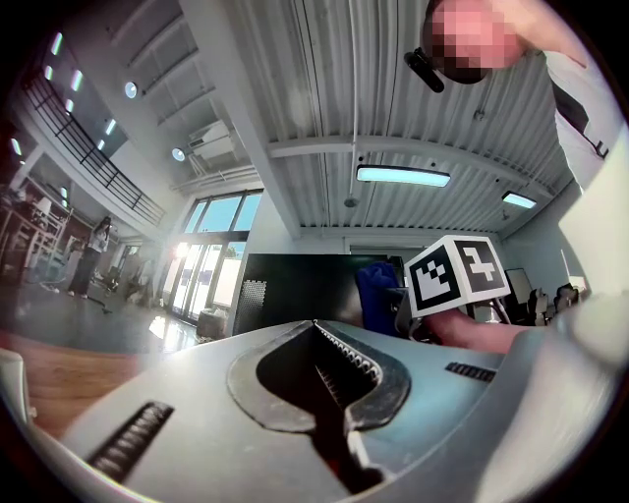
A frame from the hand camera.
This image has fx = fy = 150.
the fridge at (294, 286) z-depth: 0.32m
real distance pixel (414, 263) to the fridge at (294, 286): 0.24m
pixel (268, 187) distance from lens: 1.98m
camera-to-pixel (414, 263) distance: 0.15m
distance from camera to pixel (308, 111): 1.25m
